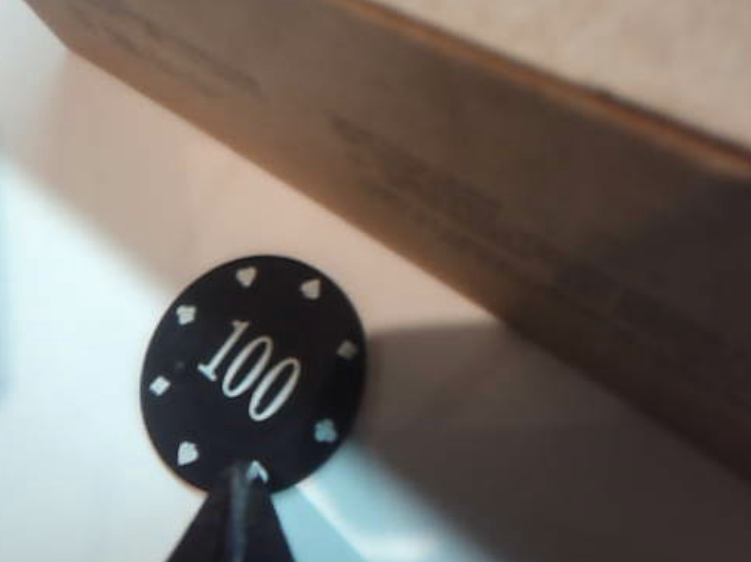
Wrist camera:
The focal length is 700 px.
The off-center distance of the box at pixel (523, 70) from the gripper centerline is 2.3 cm right.
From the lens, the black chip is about 11.1 cm away.
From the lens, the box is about 4.5 cm away.
